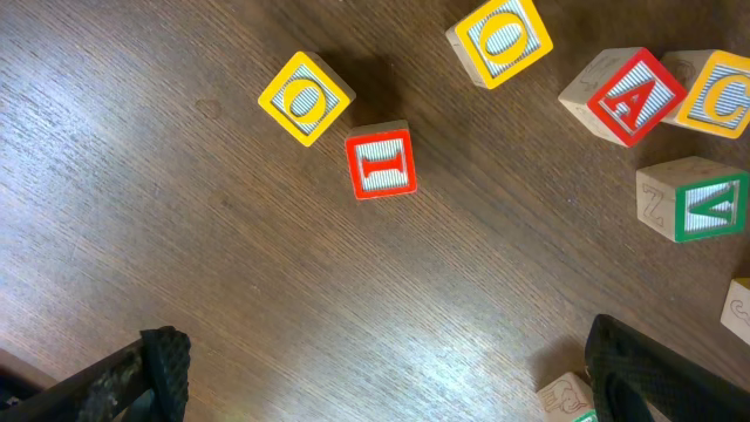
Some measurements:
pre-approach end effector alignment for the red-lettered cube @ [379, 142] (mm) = right by 2; up by 25
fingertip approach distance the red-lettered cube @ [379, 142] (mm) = 97
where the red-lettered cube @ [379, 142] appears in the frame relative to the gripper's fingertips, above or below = above
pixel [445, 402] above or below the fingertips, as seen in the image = below
